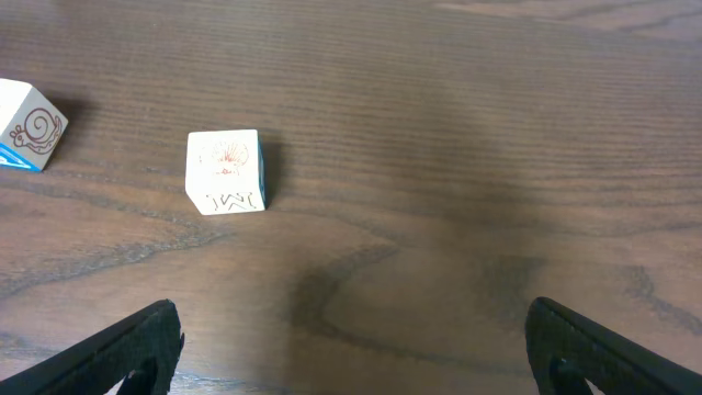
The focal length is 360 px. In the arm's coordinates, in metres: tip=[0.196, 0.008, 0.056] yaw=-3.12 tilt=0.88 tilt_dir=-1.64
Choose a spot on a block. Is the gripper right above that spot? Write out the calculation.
Block: at (33, 122)
Spot straight below the gripper: (331, 342)
Offset right in the image ≈ -0.139 m
Offset up in the image ≈ 0.089 m
Image right, in the arm's axes = (cos(yaw), sin(yaw)) = (cos(-3.12), sin(-3.12)) = (-1.000, -0.022)
Image up, in the arm's axes = (-sin(yaw), cos(yaw)) = (0.022, -1.000)
Move = offset right × image right + offset up × image up = -0.139 × (-1.000, -0.022) + 0.089 × (0.022, -1.000) = (0.141, -0.086) m
Goal = tip + move = (0.196, 0.008) + (0.141, -0.086) = (0.337, -0.078) m
Distance to move = √(0.141² + (-0.086)²) = 0.165 m
Lined up (within 0.02 m)? 0.165 ≥ 0.02, so no
